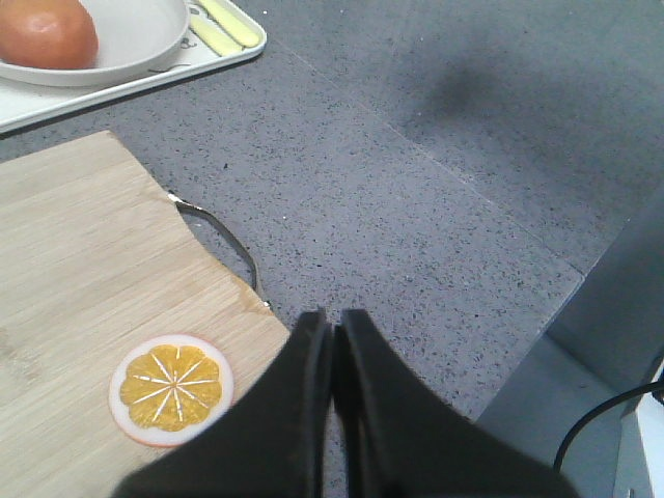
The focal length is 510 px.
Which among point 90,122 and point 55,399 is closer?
point 55,399

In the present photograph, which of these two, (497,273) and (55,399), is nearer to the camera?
(55,399)

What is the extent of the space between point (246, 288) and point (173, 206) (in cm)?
7.7

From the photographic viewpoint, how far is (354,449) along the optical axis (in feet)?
0.293

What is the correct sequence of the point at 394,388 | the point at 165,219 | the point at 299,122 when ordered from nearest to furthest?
1. the point at 394,388
2. the point at 165,219
3. the point at 299,122

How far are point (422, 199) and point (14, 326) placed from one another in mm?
287

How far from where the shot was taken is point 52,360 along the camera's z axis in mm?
253

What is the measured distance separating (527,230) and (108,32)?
1.315 feet

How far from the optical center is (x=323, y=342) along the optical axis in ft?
0.354

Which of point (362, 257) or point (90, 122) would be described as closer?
point (362, 257)

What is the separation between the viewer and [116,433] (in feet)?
0.782

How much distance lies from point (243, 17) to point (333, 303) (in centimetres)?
32.2

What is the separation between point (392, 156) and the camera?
43.6 cm

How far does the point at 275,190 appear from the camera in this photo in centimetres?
38.2

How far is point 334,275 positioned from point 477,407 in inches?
4.68

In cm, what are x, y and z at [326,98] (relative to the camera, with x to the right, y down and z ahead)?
(-0.6, -11.8, 47.1)

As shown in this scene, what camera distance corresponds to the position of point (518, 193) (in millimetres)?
440

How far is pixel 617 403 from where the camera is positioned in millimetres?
420

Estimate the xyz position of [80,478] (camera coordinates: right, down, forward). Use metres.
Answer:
(-0.110, 0.110, 0.224)

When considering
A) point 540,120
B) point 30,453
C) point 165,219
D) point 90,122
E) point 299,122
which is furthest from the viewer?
point 540,120

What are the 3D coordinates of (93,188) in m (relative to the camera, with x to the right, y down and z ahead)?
(-0.152, -0.024, 0.326)

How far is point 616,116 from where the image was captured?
563 mm

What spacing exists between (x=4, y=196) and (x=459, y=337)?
11.59 inches
